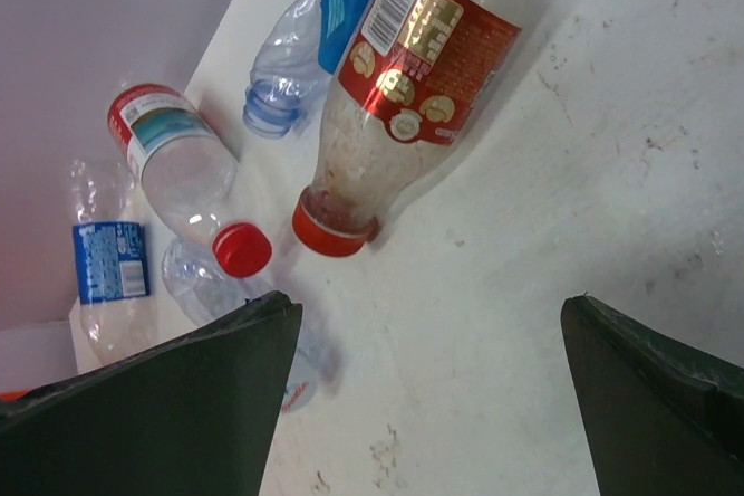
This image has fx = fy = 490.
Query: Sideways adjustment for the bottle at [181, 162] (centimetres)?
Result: 17 cm left
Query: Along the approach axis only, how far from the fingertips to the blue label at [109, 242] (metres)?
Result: 0.21 m
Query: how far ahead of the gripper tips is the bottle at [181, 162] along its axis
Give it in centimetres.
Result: 17 cm
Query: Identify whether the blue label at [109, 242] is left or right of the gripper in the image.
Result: Left
